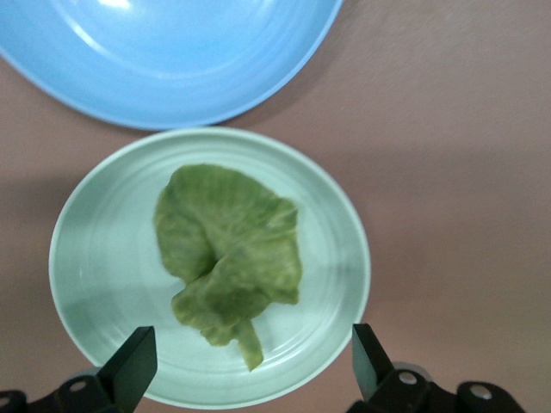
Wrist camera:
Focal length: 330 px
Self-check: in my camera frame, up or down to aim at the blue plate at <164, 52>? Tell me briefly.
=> Head up to aim at the blue plate at <164, 52>.
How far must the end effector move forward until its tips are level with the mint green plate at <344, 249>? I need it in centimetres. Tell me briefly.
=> 5.5 cm in the pointing direction.
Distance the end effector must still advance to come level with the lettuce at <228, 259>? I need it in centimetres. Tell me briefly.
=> Looks like 3.6 cm.
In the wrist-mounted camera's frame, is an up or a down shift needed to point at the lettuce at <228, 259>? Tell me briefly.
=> Go up to aim at the lettuce at <228, 259>.
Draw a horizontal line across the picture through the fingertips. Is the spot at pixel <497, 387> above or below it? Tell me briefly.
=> The spot at pixel <497, 387> appears below the fingertips in the picture.
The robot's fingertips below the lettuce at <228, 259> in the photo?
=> Yes.
